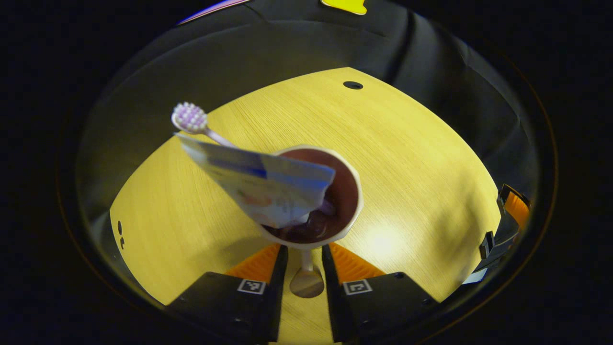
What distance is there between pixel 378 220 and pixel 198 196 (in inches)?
10.00

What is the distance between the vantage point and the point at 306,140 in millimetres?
222

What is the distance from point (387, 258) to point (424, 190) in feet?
0.426

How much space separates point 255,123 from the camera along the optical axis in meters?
0.240

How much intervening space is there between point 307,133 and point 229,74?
20.3cm

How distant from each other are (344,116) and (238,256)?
0.959 ft

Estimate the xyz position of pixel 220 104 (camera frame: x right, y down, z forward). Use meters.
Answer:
(-0.182, -0.174, 0.254)

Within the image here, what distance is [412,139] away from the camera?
22.8 cm

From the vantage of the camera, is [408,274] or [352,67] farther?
[352,67]

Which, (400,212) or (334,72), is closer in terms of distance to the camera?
(400,212)

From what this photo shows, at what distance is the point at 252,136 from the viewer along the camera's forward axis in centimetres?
22.9

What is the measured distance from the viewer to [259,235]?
0.167 meters

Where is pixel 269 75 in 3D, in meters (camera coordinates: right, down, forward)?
(-0.079, -0.247, 0.255)

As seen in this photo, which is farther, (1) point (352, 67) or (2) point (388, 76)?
(2) point (388, 76)

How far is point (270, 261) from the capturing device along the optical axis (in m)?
0.093

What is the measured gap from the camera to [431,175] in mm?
198

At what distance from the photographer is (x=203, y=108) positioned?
23.1cm
